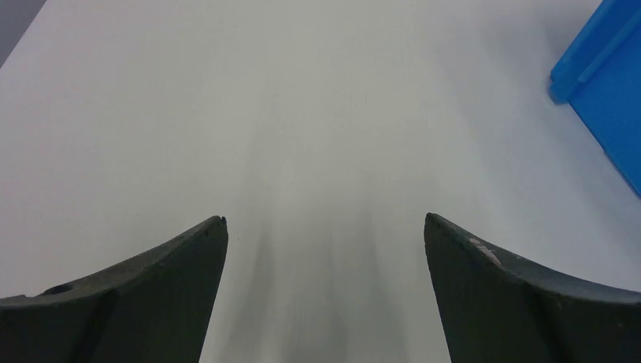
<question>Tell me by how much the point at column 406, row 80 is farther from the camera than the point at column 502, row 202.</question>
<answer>Behind the point at column 502, row 202, at a greater camera distance, sits the point at column 406, row 80, by 0.049 m.</answer>
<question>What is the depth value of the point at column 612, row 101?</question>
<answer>From the viewpoint of this photo, the point at column 612, row 101 is 0.209 m away.</answer>
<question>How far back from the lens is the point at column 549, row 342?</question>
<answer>Looking through the camera, the point at column 549, row 342 is about 0.066 m away.</answer>
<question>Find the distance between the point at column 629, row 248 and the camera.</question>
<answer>In this image, the depth of the point at column 629, row 248 is roughly 0.195 m.</answer>
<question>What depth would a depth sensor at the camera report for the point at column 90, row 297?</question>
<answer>The z-distance from the camera to the point at column 90, row 297 is 0.066 m.</answer>
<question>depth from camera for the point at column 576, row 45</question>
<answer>The point at column 576, row 45 lies at roughly 0.216 m from the camera.</answer>
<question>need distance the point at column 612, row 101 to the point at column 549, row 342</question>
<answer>As the crow flies, the point at column 612, row 101 to the point at column 549, row 342 is 0.216 m.</answer>
